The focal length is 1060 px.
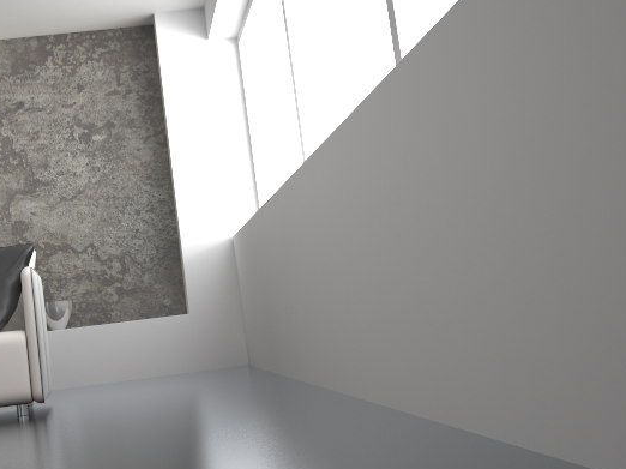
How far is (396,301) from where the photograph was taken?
290 cm

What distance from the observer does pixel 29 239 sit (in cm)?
728

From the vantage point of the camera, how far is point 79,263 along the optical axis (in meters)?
7.32

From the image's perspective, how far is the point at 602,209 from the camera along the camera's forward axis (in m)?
1.60

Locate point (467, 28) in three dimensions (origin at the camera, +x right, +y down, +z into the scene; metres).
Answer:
(0.30, -0.40, 2.06)

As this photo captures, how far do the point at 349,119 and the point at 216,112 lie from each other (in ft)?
13.8

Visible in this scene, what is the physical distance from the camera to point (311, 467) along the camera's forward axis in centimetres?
213

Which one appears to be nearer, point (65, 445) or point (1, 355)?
point (65, 445)

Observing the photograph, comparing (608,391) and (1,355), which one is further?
(1,355)

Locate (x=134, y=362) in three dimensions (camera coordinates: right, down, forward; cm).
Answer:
(-119, 86, 704)

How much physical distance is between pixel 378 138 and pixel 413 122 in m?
0.35

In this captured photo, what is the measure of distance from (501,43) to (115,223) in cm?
576

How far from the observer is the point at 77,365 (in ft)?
22.9

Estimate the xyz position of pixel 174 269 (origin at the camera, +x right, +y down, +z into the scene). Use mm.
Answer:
(-979, 245, 7420)

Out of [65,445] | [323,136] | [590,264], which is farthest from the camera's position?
[323,136]

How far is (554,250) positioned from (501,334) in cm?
35

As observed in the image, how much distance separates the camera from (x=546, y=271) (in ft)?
6.04

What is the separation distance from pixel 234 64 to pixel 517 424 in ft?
18.2

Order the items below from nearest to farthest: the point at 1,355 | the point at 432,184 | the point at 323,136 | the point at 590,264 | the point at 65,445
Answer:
the point at 590,264 → the point at 432,184 → the point at 65,445 → the point at 1,355 → the point at 323,136

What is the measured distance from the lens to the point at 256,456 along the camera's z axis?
2.39m

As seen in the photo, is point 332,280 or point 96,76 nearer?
point 332,280

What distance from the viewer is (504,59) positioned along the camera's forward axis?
190cm

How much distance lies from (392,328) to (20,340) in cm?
226
